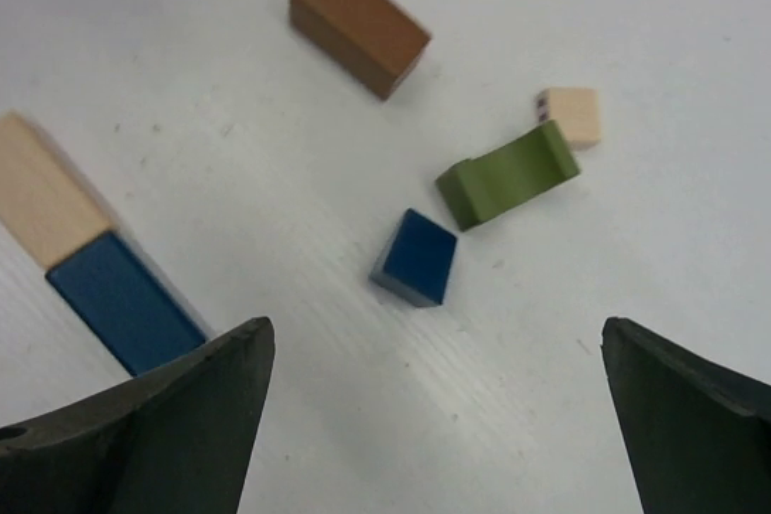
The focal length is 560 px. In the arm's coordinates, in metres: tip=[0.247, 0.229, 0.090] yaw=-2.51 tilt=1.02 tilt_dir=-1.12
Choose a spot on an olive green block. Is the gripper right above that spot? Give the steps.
Olive green block: at (483, 186)
Going straight down, the gripper lands at: (375, 317)
Error right in the picture ≈ 0.044 m
Error up in the picture ≈ 0.061 m
Picture right, in the arm's axes = (cos(yaw), sin(yaw)) = (cos(-2.51), sin(-2.51)) = (-0.807, -0.590)
Picture up, in the arm's axes = (-sin(yaw), cos(yaw)) = (0.590, -0.807)
Move = error right × picture right + error up × picture up = 0.044 × (-0.807, -0.590) + 0.061 × (0.590, -0.807) = (0.000, -0.075) m
Goal = tip + move = (0.247, 0.229) + (0.000, -0.075) = (0.247, 0.154) m
Length of the move = √(0.000² + (-0.075)²) = 0.075 m
Lined up (within 0.02 m)? 0.075 ≥ 0.02, so no
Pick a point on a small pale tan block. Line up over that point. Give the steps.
Small pale tan block: at (33, 193)
Going straight down, the gripper lands at: (375, 317)
Error right in the picture ≈ -0.137 m
Error up in the picture ≈ 0.048 m
Picture right, in the arm's axes = (cos(yaw), sin(yaw)) = (cos(-2.51), sin(-2.51)) = (-0.807, -0.590)
Picture up, in the arm's axes = (-sin(yaw), cos(yaw)) = (0.590, -0.807)
Move = error right × picture right + error up × picture up = -0.137 × (-0.807, -0.590) + 0.048 × (0.590, -0.807) = (0.139, 0.042) m
Goal = tip + move = (0.247, 0.229) + (0.139, 0.042) = (0.386, 0.271) m
Length of the move = √(0.139² + 0.042²) = 0.145 m
Lined up to begin with (within 0.02 m)? 0.145 ≥ 0.02, so no
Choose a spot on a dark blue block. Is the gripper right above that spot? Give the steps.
Dark blue block: at (102, 281)
Going straight down, the gripper lands at: (375, 317)
Error right in the picture ≈ -0.111 m
Error up in the picture ≈ 0.014 m
Picture right, in the arm's axes = (cos(yaw), sin(yaw)) = (cos(-2.51), sin(-2.51)) = (-0.807, -0.590)
Picture up, in the arm's axes = (-sin(yaw), cos(yaw)) = (0.590, -0.807)
Move = error right × picture right + error up × picture up = -0.111 × (-0.807, -0.590) + 0.014 × (0.590, -0.807) = (0.098, 0.054) m
Goal = tip + move = (0.247, 0.229) + (0.098, 0.054) = (0.345, 0.283) m
Length of the move = √(0.098² + 0.054²) = 0.112 m
Lined up (within 0.02 m)? 0.112 ≥ 0.02, so no
